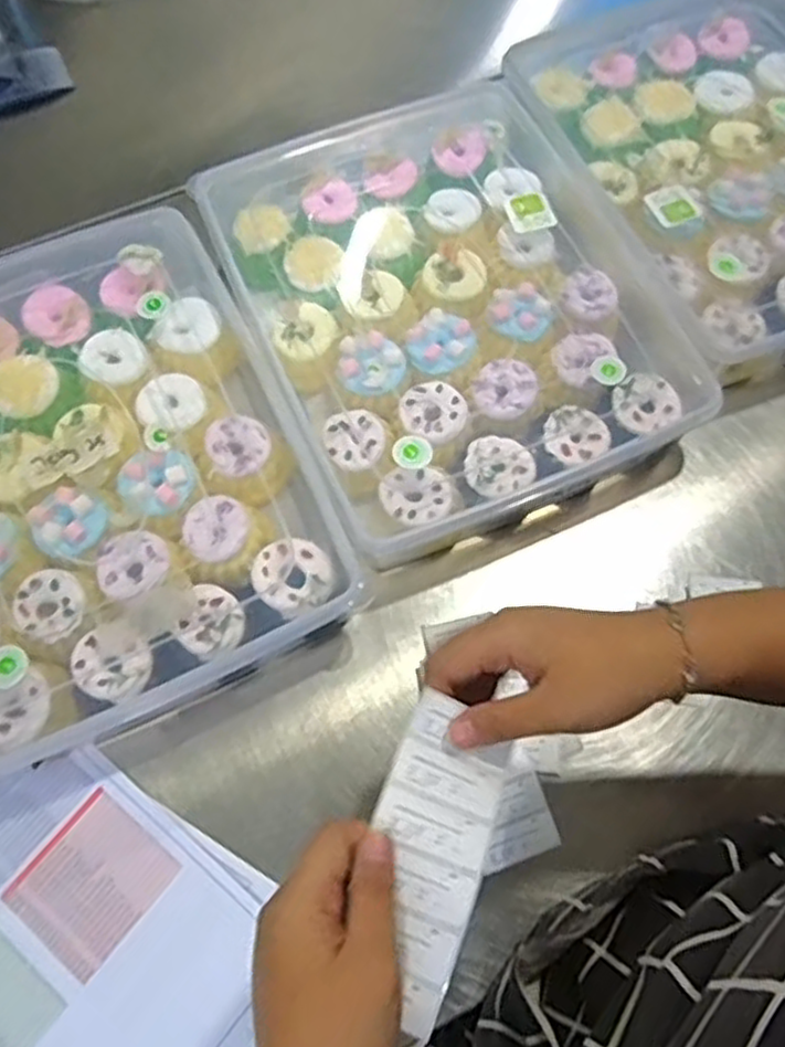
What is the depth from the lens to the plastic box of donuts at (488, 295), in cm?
63.4
